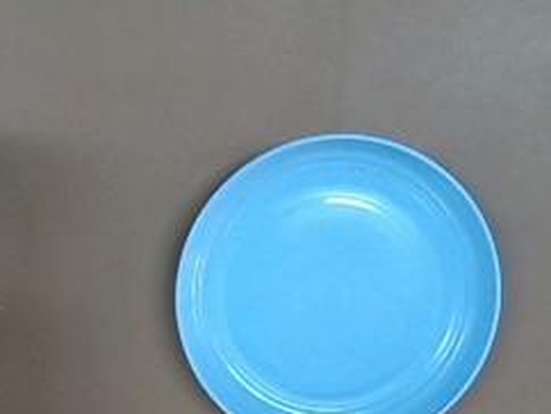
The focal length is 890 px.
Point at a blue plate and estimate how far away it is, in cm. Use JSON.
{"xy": [338, 269], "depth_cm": 55.2}
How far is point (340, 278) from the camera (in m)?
0.55
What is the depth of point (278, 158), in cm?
52.9
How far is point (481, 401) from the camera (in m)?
0.57
